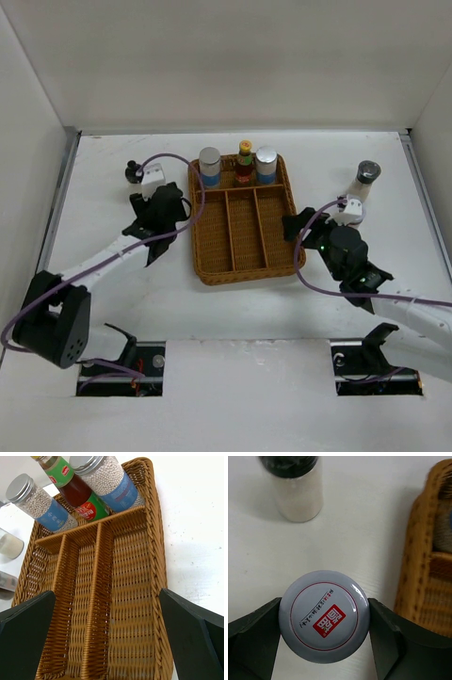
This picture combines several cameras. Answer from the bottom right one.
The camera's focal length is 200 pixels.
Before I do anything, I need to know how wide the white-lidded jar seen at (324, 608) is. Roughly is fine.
6 cm
